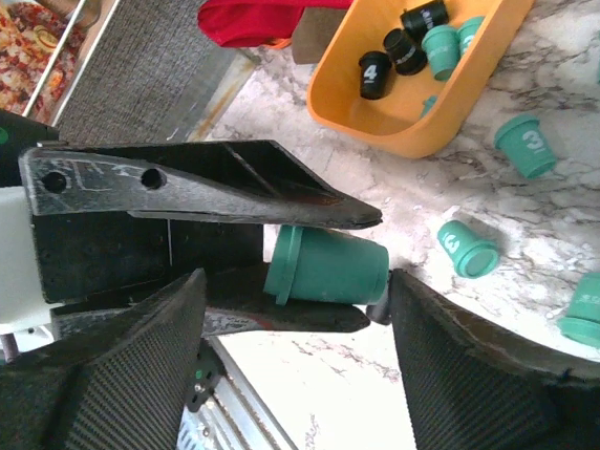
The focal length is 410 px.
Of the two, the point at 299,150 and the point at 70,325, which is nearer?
the point at 70,325

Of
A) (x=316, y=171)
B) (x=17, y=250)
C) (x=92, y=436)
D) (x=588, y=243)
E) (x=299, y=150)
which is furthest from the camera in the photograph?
(x=299, y=150)

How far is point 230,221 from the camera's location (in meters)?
0.142

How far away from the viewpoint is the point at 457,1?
0.429m

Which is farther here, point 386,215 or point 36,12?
point 36,12

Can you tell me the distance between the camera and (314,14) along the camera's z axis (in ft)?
1.661

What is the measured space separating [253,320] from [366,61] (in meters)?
0.362

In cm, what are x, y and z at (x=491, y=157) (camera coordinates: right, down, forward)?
(16.5, -5.8, 35.3)

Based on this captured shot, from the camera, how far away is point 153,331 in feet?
0.326

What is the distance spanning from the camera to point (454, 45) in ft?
1.248

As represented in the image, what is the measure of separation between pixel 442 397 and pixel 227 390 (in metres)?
0.423

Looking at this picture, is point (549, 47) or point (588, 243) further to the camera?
point (549, 47)

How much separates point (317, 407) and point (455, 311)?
32.6cm

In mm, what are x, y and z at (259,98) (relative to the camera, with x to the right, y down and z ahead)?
(-60, -187, 612)

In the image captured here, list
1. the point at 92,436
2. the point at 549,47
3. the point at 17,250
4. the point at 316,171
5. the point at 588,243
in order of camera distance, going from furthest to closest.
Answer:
the point at 316,171
the point at 549,47
the point at 588,243
the point at 17,250
the point at 92,436

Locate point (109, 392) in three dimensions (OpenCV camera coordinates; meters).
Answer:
(-0.036, 0.032, 0.077)

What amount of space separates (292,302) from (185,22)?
69.0cm

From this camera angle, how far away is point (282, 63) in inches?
23.54

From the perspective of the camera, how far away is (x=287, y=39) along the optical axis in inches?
22.64

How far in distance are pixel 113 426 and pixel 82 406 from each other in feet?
0.046

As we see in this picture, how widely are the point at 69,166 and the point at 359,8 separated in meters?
0.388

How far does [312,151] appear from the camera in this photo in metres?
0.502

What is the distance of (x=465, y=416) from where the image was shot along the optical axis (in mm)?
78
